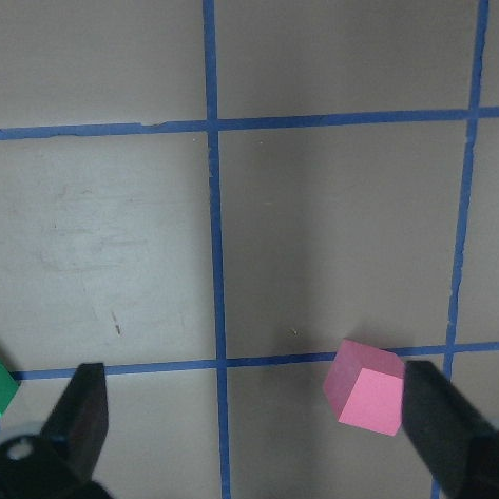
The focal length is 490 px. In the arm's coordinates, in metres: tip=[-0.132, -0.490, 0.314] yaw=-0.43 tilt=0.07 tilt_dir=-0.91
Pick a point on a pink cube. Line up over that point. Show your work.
Pink cube: at (365, 377)
Going straight down, the gripper lands at: (217, 214)
Offset right in the picture ≈ 0.131 m
Offset up in the picture ≈ -0.147 m
Picture right, in the arm's axes = (cos(yaw), sin(yaw)) = (cos(-0.43), sin(-0.43)) = (0.909, -0.417)
Picture up, in the arm's axes = (-sin(yaw), cos(yaw)) = (0.417, 0.909)
Move = offset right × picture right + offset up × picture up = 0.131 × (0.909, -0.417) + (-0.147) × (0.417, 0.909) = (0.058, -0.188) m
Target = tip + move = (-0.132, -0.490) + (0.058, -0.188) = (-0.074, -0.678) m
Distance to move = √(0.058² + (-0.188)²) = 0.197 m
Lined up to begin with (within 0.02 m)? 0.197 ≥ 0.02, so no
